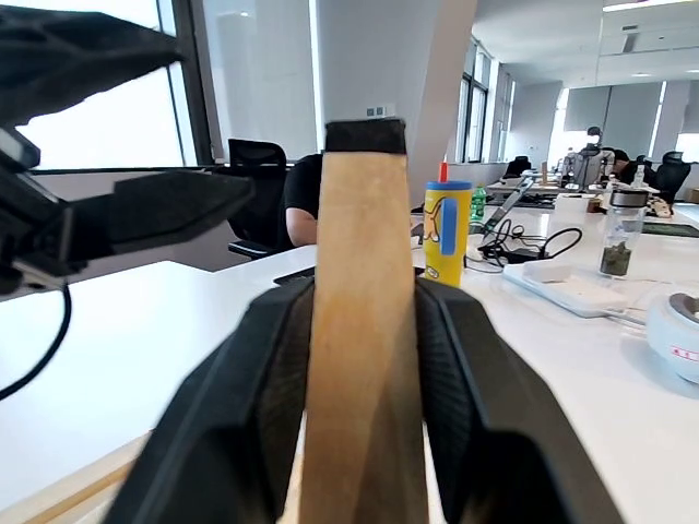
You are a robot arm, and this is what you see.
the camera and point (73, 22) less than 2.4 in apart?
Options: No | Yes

No

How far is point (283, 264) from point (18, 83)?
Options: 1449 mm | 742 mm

742 mm

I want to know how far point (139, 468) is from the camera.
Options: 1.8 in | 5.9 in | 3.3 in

1.8 in

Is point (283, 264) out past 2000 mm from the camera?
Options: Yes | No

No

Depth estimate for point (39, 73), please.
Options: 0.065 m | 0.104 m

0.104 m

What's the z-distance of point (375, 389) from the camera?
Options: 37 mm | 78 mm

78 mm

